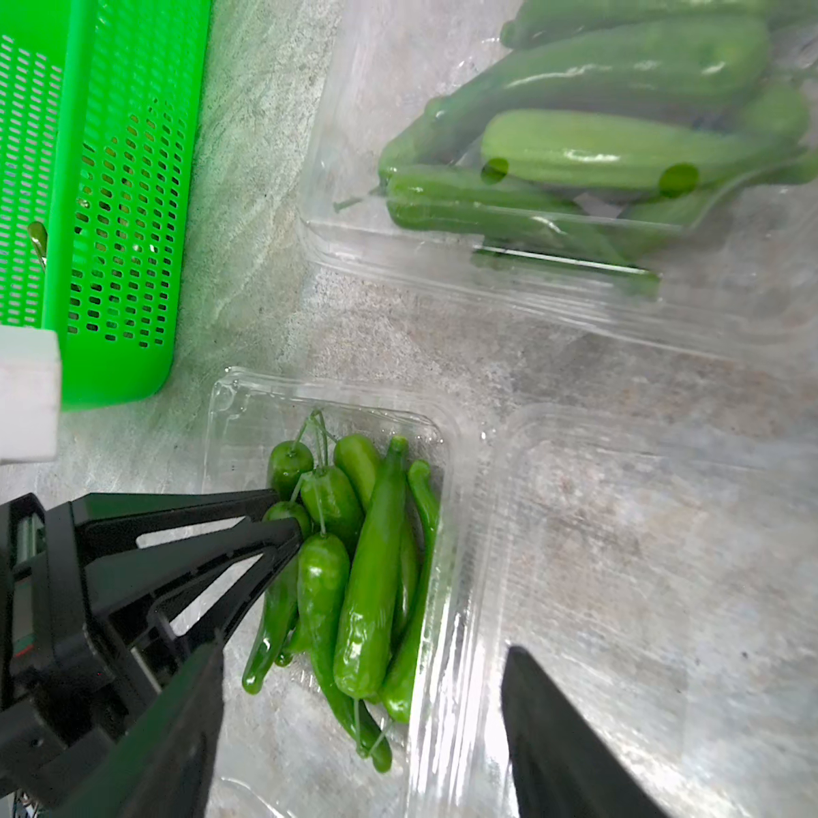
Q1. From the fingertips, how far forward (along the gripper axis) is the green basket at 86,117? Answer in cm. Just the number.
A1. 22.4

Q2. Is the separation between the container at 763,268 and the tool tip below 11cm? (yes/no)
A2. no

Q3. gripper to the lid at 782,611: go left or go right?
A3. right

Q4. In this wrist-cam shot, is the green basket on the left or the right side of the fingers?
A4. left

Q5. To line the tool tip up with the green basket, do you move up or down in the image?
A5. up

Q6. From the fingertips, how far forward (along the gripper axis) is the lid at 782,611? Answer in cm. Just the number.
A6. 4.4

